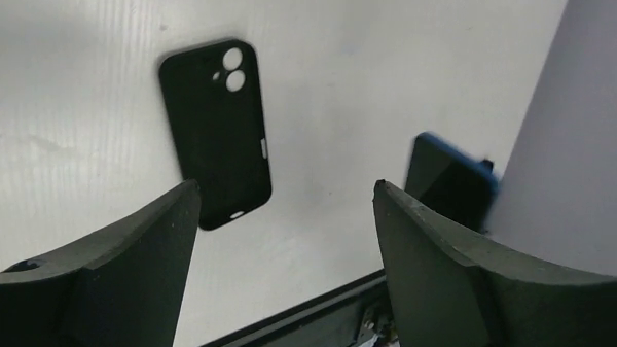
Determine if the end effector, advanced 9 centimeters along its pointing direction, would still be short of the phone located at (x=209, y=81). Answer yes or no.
yes
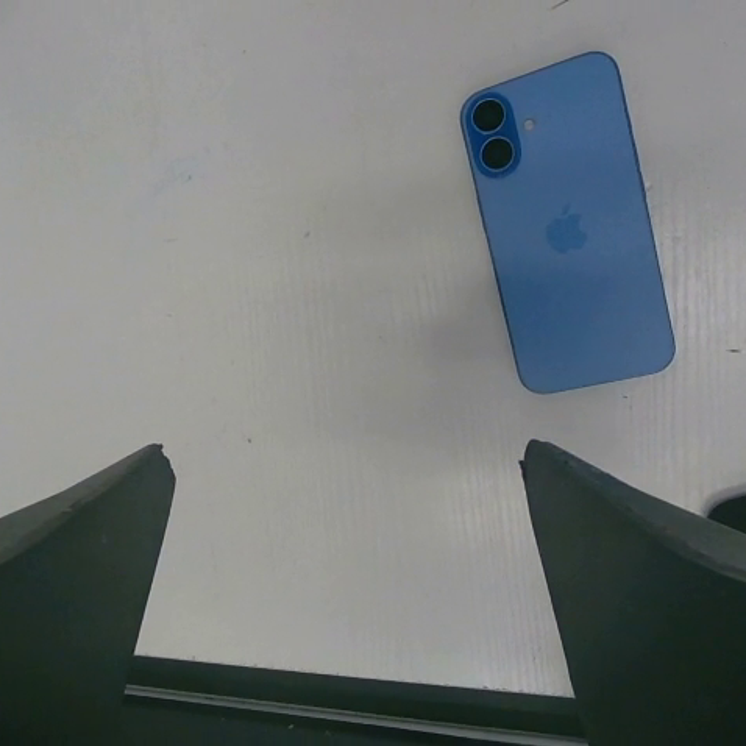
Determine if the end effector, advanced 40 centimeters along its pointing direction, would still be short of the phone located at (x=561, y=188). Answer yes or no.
no
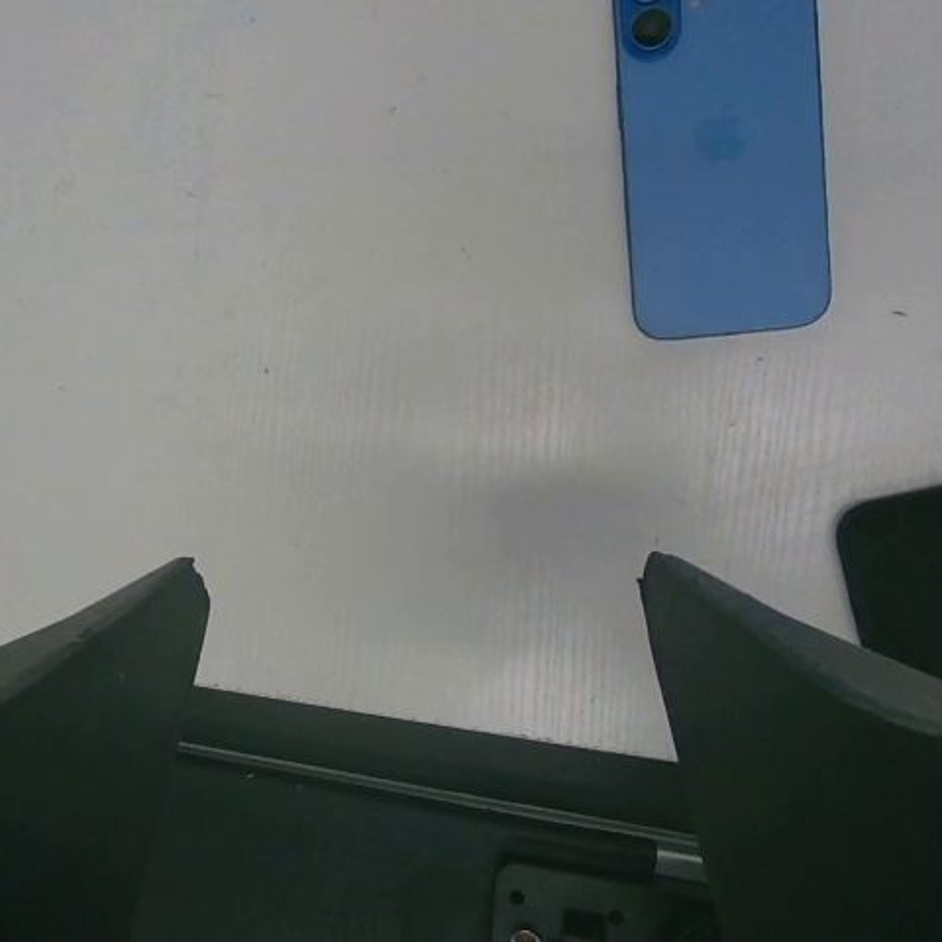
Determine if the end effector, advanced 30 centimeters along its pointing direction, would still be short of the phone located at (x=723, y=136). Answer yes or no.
no
